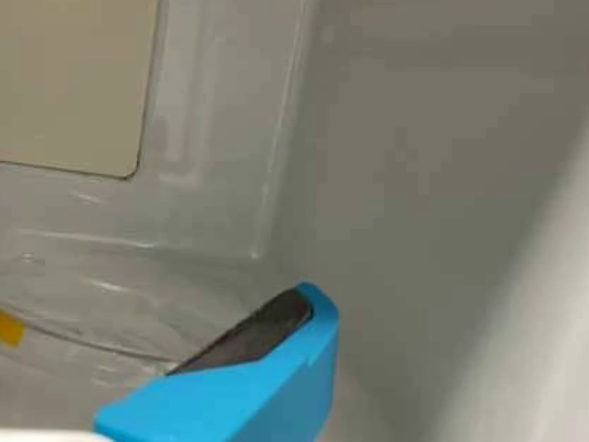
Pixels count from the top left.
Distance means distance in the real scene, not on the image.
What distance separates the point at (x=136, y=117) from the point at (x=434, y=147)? That's roughly 160mm.
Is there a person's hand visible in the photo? No, there is no hand in view.
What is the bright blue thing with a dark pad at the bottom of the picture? It looks like a finger of the gripper.
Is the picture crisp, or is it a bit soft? It is a bit soft, with blurry areas especially along the right side.
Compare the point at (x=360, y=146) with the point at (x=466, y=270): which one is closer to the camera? The point at (x=466, y=270) sits closer.
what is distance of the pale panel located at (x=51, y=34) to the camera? Looks like 299mm.
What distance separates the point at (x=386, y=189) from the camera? Roughly 250mm from the viewpoint.
